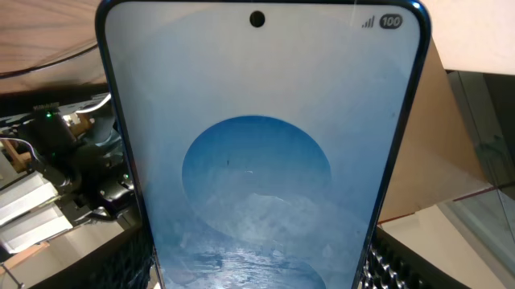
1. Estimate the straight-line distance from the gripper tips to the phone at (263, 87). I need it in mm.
56 millimetres.
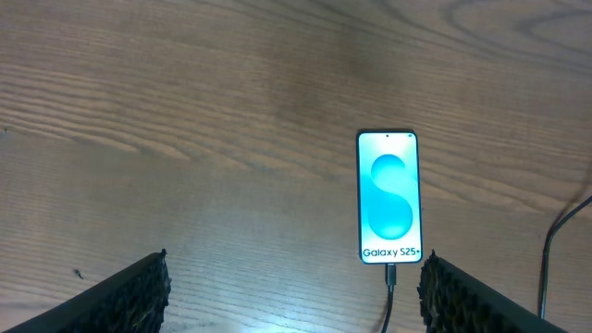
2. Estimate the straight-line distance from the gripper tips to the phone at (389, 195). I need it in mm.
288 millimetres.
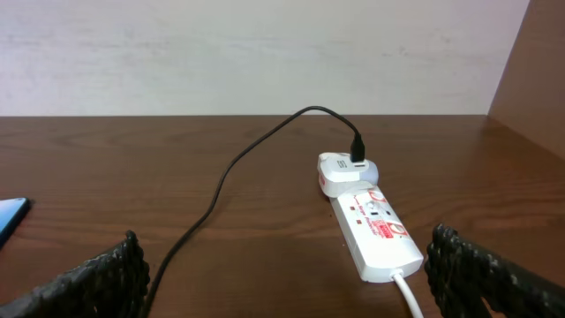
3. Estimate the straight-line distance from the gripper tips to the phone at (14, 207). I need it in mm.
400 millimetres.
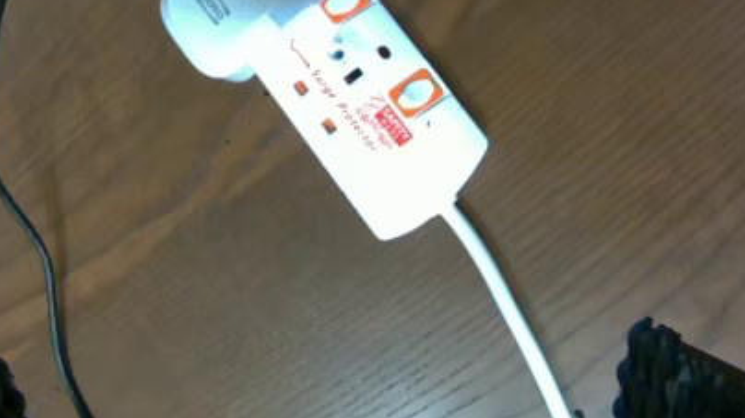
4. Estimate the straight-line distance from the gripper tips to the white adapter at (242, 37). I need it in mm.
187 millimetres.
